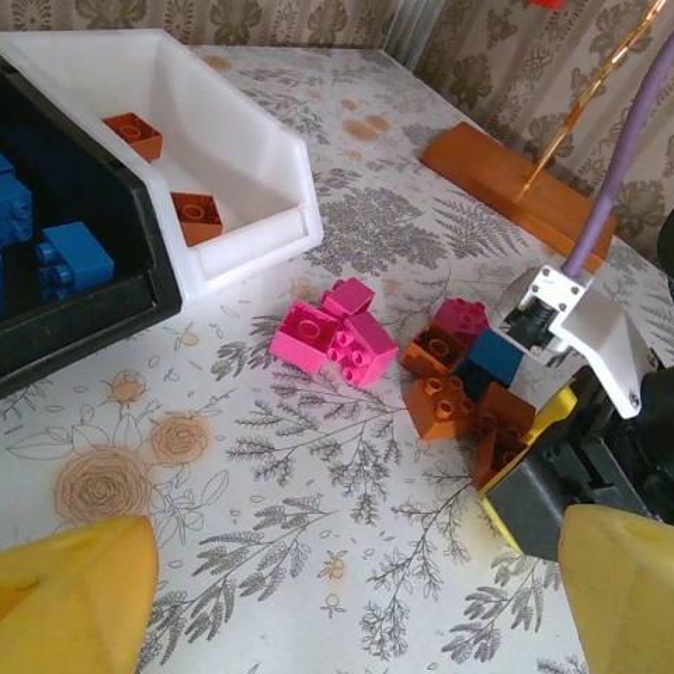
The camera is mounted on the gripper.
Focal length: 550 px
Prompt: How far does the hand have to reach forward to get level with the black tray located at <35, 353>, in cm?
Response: 13.7 cm from the fingertips.

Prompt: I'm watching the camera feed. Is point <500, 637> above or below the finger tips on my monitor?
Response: In the image, point <500, 637> is below the finger tips.

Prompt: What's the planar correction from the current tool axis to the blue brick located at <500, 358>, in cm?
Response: Shift 9.5 cm right and 9.3 cm down.

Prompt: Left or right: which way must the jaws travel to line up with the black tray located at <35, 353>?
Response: Left!

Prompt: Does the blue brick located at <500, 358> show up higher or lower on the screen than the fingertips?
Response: The blue brick located at <500, 358> is higher in the picture.

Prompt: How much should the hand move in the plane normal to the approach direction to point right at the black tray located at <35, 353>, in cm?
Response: Shift 13.6 cm left and 3.6 cm down.

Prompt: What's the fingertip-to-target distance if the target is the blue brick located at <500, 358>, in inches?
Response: I'd put it at 10.8 in.

